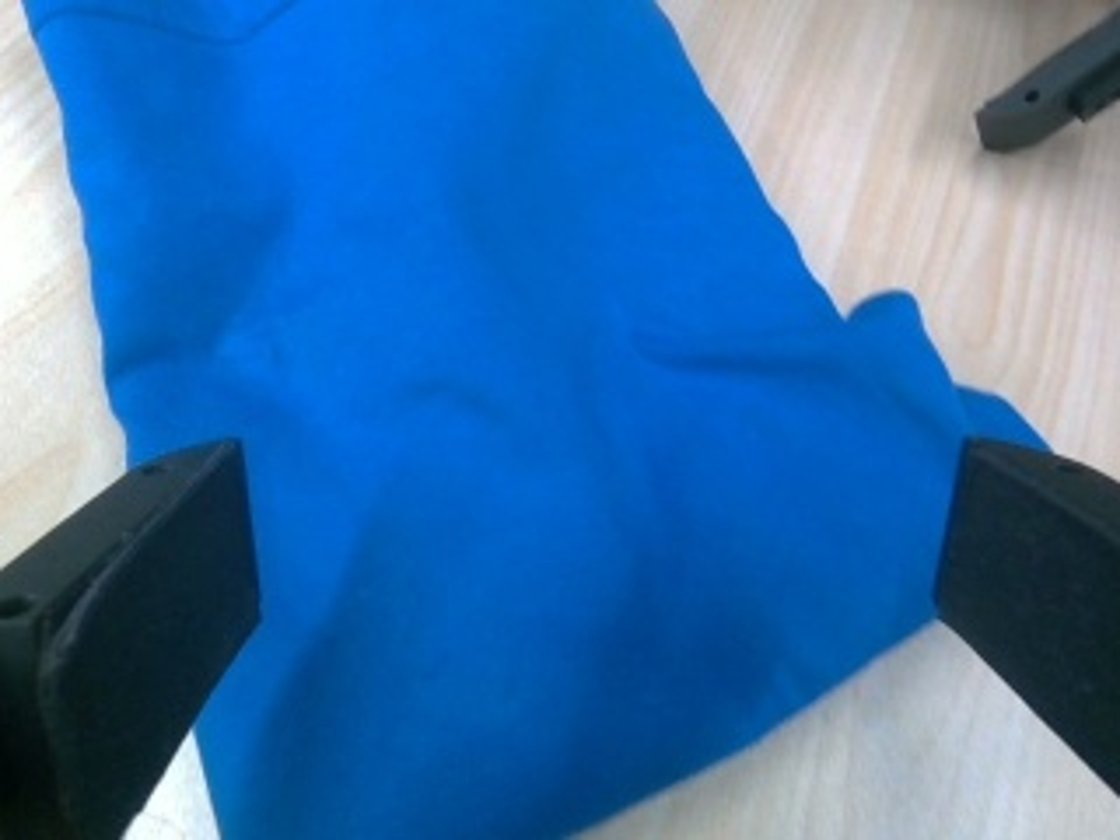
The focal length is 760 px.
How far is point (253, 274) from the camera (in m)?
0.158
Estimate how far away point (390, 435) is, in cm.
13.8
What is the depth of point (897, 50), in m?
0.225
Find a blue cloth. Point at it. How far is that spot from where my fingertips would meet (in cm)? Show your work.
Where the fingertips would meet: pixel (583, 470), depth ≈ 11.4 cm
Blue cloth: pixel (512, 400), depth ≈ 13.7 cm
Forward = object depth - fingertip depth = 13.7 - 11.4 = 2.3 cm
Right of the fingertips ≈ -1.1 cm
Down from the fingertips ≈ -1.1 cm
Straight-line distance = sqrt(forward^2 + right^2 + down^2) = sqrt(2.3^2 + (-1.1)^2 + (-1.1)^2) = 2.8 cm
